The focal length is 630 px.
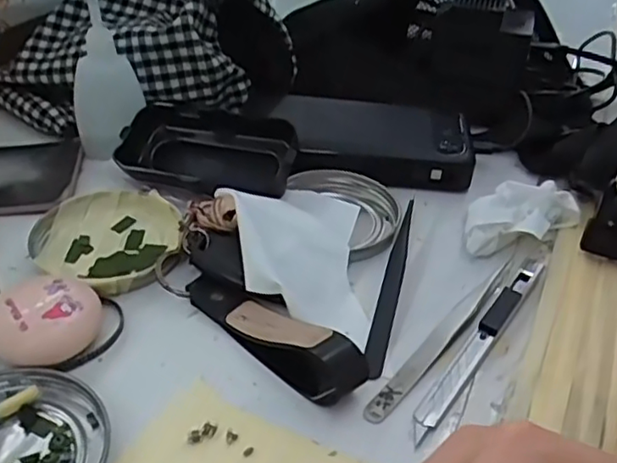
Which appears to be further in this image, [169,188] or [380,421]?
[169,188]

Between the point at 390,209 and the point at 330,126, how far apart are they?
0.071 meters

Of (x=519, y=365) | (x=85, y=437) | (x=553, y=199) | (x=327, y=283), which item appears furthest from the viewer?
(x=553, y=199)

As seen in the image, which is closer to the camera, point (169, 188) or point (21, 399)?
point (21, 399)

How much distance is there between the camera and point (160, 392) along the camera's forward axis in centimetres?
27.9

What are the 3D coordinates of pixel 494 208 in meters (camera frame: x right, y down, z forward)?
(0.109, -0.014, 0.366)

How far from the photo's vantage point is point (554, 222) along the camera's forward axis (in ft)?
1.250

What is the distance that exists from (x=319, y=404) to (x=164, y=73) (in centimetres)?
24.7

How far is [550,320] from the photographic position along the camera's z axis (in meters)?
0.313

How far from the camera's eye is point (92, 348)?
291mm

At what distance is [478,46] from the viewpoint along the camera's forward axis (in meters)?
0.471

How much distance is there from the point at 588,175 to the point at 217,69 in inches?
9.94

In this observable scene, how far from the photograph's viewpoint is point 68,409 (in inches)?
10.66

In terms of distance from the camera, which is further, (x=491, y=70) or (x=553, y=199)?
(x=491, y=70)

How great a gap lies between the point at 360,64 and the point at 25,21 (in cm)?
25.4

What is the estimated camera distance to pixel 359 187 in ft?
1.319

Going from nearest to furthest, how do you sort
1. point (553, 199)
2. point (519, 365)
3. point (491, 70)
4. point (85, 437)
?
point (85, 437) < point (519, 365) < point (553, 199) < point (491, 70)

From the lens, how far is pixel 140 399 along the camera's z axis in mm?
275

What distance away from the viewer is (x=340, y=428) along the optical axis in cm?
26.7

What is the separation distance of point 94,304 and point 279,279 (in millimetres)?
87

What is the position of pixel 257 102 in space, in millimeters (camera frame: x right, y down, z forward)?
(-38, -95, 466)

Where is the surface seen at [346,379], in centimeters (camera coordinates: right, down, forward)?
(1.6, 6.3, 27.1)

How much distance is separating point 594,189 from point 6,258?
0.343m
